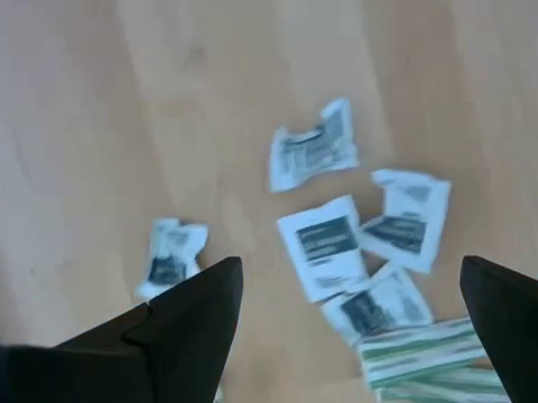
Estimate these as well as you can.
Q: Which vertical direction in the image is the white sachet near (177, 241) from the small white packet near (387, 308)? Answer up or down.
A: up
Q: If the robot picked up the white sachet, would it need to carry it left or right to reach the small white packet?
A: right
